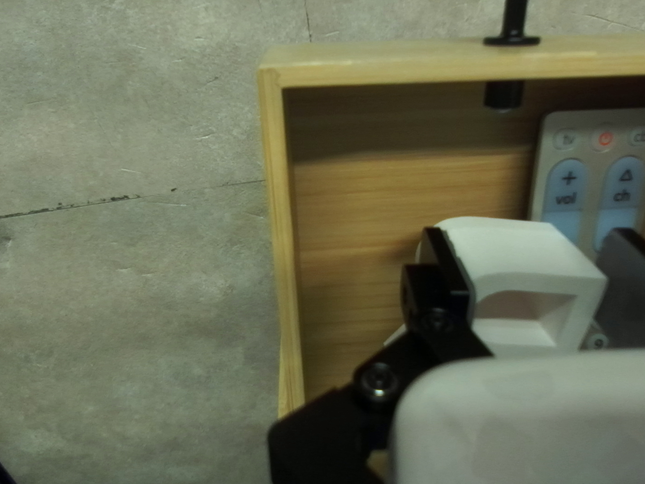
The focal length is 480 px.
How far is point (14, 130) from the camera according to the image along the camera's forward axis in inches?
10.58

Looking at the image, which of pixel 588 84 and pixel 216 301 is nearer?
pixel 588 84

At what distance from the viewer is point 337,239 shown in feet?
0.699

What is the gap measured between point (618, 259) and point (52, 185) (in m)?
0.290

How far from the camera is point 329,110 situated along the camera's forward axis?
18.5cm

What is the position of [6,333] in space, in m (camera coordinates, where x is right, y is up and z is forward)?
(-0.220, -0.064, 0.338)

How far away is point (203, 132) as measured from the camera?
275mm

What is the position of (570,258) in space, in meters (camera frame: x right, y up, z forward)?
(0.083, -0.006, 0.158)

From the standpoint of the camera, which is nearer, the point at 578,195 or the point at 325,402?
the point at 325,402

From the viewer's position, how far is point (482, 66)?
0.403ft

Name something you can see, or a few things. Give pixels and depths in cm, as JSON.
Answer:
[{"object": "hollow white block", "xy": [529, 256], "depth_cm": 15.8}, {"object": "drawer", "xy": [290, 232], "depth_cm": 14.3}, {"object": "grey remote", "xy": [601, 152], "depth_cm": 18.1}]

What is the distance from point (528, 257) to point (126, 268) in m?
0.254

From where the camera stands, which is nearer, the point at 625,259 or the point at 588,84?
the point at 625,259

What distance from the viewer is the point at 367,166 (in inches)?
7.79

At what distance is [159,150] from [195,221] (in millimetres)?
49

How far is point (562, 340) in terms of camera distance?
0.161 meters

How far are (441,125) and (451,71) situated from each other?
0.228 ft

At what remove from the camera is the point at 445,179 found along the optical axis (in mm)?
203
